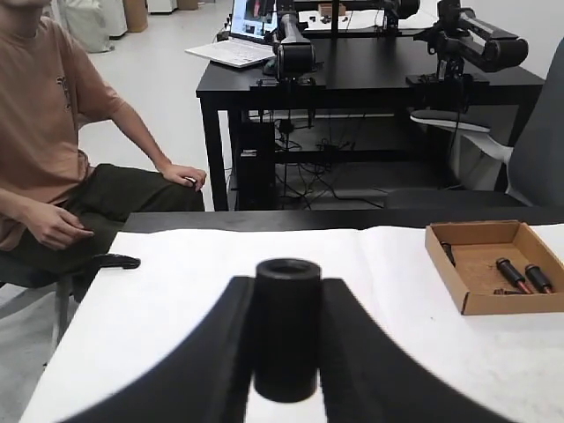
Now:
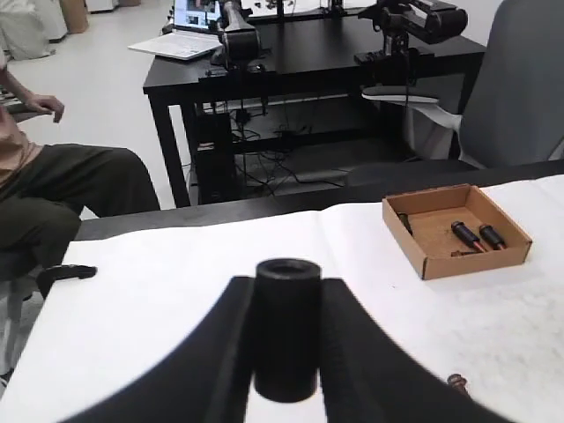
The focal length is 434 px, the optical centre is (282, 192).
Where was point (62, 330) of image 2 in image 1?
[101, 318]
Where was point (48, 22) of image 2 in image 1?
[110, 19]
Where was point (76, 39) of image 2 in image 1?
[134, 37]
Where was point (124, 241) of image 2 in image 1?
[167, 239]
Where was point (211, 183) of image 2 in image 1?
[250, 189]
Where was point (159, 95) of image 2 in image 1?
[210, 100]
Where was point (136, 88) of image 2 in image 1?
[188, 91]
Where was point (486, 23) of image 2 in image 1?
[547, 56]
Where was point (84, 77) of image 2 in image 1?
[138, 74]
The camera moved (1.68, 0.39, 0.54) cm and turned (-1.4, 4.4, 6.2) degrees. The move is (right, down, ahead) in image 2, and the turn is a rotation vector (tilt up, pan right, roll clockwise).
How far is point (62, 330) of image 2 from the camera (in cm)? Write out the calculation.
In image 1: (101, 318)
Lens distortion: small
With the camera's turn undone = (101, 318) rotated by (1.4, -4.4, -6.2) degrees = (77, 332)
Shift in x = 77 − 62 = 15 px
Pixels from centre = 77 − 282 = -205 px
Depth = (focal length × move right − pixels from centre × move ahead) ÷ shift = (434 × 1.68 − (-205) × 0.54) ÷ 15 = (729.12 − (-110.7)) ÷ 15 = 839.82 ÷ 15 = 56.0 cm
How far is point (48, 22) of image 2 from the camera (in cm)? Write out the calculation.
In image 1: (110, 19)
Lens distortion: small
With the camera's turn undone = (110, 19) rotated by (1.4, -4.4, -6.2) degrees = (49, 22)
Shift in x = 49 − 48 = 1 px, too small to triangulate
Depth by eye ≈ 481.3 cm
